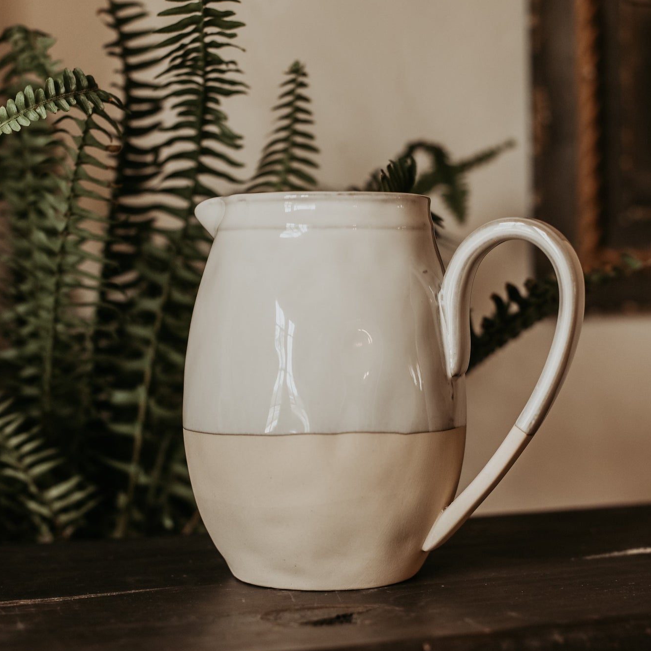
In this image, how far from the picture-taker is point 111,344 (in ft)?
2.38

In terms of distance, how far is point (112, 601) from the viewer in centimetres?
47

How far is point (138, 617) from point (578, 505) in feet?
2.37

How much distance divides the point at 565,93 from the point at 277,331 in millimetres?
663

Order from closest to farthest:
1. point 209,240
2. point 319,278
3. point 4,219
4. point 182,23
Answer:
point 319,278, point 182,23, point 209,240, point 4,219

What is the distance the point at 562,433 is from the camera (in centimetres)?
100

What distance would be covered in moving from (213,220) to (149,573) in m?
0.25

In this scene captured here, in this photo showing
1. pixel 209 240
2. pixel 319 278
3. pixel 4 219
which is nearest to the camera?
pixel 319 278

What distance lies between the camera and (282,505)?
0.46 metres

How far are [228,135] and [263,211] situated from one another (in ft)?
0.60

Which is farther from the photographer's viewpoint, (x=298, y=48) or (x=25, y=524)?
(x=298, y=48)

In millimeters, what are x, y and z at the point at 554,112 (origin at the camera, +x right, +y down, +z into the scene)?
(285, -265, 957)

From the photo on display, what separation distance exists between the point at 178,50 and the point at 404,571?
410 millimetres

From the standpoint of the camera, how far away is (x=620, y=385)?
1.01 meters

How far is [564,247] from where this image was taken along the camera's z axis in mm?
468

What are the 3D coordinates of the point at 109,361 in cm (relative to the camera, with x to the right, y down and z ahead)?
(-20, 3, 69)

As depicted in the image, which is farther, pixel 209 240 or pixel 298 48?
pixel 298 48

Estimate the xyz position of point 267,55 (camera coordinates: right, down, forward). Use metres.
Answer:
(-0.07, -0.31, 0.87)

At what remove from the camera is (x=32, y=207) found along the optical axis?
0.69 meters

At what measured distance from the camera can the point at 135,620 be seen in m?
0.44

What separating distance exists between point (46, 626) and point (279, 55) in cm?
66

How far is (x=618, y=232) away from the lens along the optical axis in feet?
3.17
